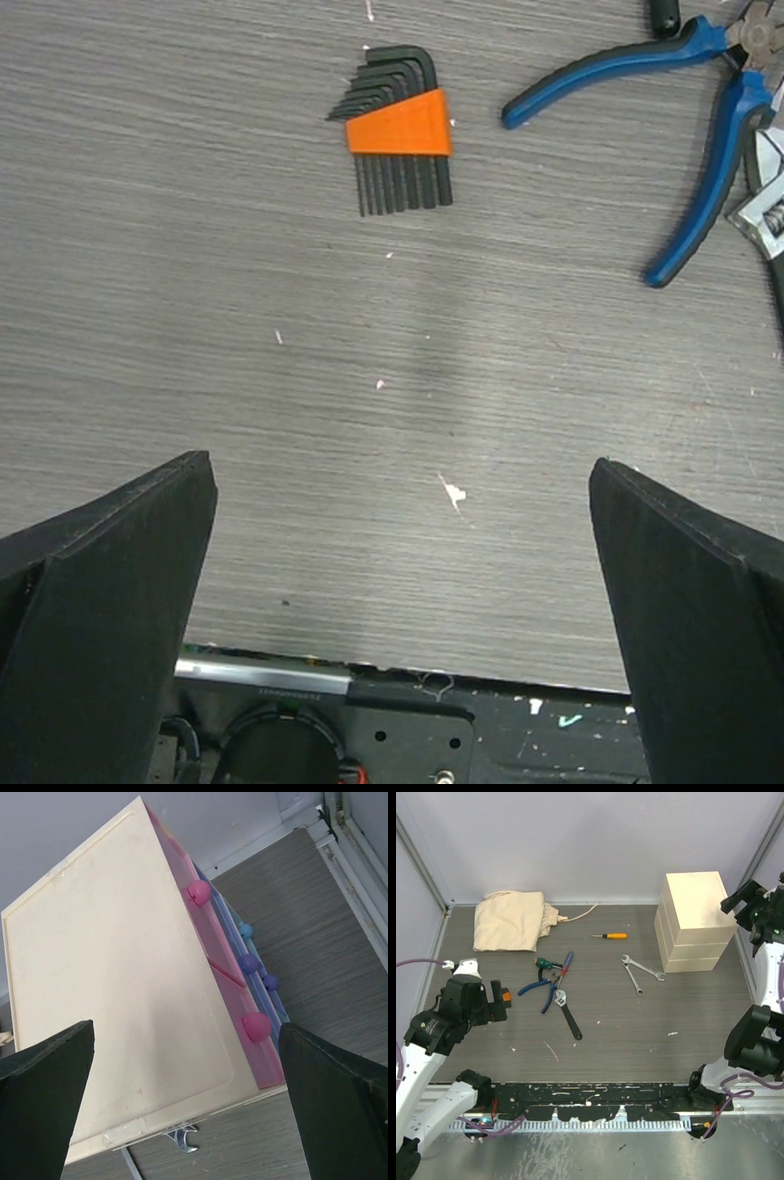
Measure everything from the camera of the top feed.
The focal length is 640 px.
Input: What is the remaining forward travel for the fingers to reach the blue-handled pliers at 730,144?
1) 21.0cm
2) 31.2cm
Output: 1) 21.0cm
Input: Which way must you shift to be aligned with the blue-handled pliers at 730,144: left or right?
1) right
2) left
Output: 1) right
